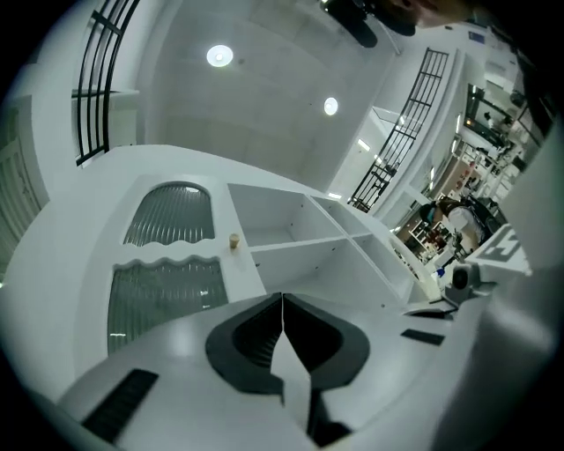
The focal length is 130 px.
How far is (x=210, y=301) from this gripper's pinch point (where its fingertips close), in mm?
129

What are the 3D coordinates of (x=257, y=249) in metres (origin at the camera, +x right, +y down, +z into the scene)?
(-0.051, 0.048, 0.278)

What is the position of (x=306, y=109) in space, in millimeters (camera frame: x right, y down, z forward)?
(848, -4062, 3664)

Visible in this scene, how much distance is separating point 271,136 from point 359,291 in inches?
196.31

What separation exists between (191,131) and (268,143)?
8.192 ft

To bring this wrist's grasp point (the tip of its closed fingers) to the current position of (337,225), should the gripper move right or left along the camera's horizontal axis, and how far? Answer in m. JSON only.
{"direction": "right", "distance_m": 0.222}

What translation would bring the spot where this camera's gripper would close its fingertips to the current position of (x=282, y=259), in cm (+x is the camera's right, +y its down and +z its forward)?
(-0.6, 3.3, 24.0)

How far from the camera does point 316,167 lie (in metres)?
5.198

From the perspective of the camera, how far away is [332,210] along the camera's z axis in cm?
84.2

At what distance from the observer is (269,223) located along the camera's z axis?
708mm

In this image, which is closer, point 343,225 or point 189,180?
point 189,180

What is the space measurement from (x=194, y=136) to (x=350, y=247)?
15.739 feet

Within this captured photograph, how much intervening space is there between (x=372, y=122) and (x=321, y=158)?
2.718m

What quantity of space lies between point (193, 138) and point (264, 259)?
15.492 ft

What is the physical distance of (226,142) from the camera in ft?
11.948

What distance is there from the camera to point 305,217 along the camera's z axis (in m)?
0.662

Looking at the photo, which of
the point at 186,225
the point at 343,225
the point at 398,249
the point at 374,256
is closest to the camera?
the point at 186,225

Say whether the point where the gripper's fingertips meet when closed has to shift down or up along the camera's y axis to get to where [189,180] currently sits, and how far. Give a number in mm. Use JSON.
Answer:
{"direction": "up", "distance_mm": 202}

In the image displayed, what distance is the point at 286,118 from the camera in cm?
375.4

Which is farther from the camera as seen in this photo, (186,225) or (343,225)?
(343,225)

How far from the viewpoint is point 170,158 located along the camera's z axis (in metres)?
1.077

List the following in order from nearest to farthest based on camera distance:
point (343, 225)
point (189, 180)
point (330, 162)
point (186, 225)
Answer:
point (186, 225), point (189, 180), point (343, 225), point (330, 162)

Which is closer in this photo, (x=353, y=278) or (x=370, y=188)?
(x=353, y=278)

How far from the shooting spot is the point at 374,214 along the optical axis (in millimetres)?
3928

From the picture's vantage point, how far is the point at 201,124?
296.5 cm

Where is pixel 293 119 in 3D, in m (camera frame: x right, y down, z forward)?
(0.392, -3.710, 3.822)

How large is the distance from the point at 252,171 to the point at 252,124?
3353 millimetres
